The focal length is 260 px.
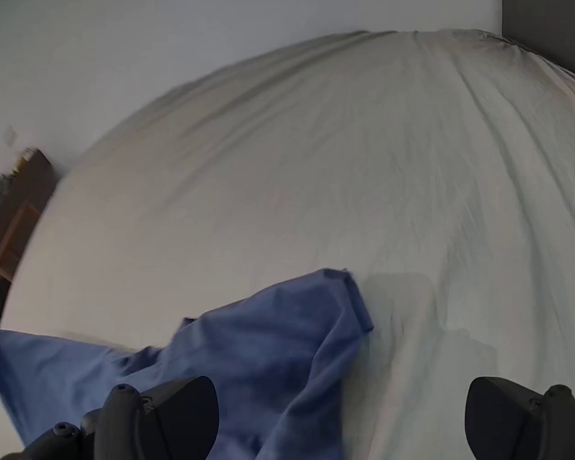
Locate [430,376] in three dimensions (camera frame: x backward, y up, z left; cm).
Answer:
(-12.9, -9.5, -9.0)

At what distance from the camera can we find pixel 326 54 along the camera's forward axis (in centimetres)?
58.5

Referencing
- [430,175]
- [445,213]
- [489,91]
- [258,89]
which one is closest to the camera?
[445,213]

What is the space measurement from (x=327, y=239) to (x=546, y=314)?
0.642ft

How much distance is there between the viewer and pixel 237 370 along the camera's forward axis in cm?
16.7

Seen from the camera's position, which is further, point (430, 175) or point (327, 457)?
point (430, 175)

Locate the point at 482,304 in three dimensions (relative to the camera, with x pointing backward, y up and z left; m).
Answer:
(-0.142, -0.051, -0.139)

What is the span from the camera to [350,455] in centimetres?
11.6

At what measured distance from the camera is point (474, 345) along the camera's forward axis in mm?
129

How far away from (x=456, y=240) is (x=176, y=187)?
1.228ft

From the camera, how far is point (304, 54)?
634mm

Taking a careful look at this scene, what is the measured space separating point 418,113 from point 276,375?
0.354 metres

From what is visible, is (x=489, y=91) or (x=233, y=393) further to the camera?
(x=489, y=91)

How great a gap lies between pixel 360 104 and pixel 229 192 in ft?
0.768

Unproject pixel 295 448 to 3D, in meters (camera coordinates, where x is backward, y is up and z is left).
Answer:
(-0.126, -0.139, 0.003)

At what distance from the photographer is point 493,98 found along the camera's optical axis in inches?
11.32

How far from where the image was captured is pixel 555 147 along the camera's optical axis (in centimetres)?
19.6

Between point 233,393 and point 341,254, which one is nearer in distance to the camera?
point 233,393

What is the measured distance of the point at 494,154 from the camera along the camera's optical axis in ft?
0.722

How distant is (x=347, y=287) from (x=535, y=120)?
38.5cm

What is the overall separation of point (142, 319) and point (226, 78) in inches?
28.37

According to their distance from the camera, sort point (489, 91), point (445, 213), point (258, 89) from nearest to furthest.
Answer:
point (445, 213)
point (489, 91)
point (258, 89)

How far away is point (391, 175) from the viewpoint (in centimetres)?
24.5
